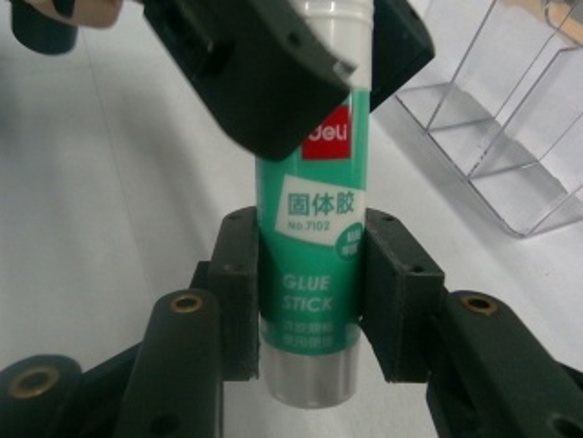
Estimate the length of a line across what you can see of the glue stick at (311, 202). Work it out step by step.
Actual span ≈ 2.1 cm
Endpoints: (259, 201), (365, 205)
Span in pixels = √((365 - 259)² + (205 - 201)²) = 106 px
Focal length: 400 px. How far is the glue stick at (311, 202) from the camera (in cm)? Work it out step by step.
Distance from the camera = focal length · actual span / span in pixels = 400 · 2.1 / 106 = 7.9 cm
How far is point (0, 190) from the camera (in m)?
0.187
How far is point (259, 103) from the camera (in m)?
0.068
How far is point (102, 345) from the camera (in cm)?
15.0
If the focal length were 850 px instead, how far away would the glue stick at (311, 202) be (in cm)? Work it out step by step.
Distance from the camera = focal length · actual span / span in pixels = 850 · 2.1 / 106 = 16.8 cm
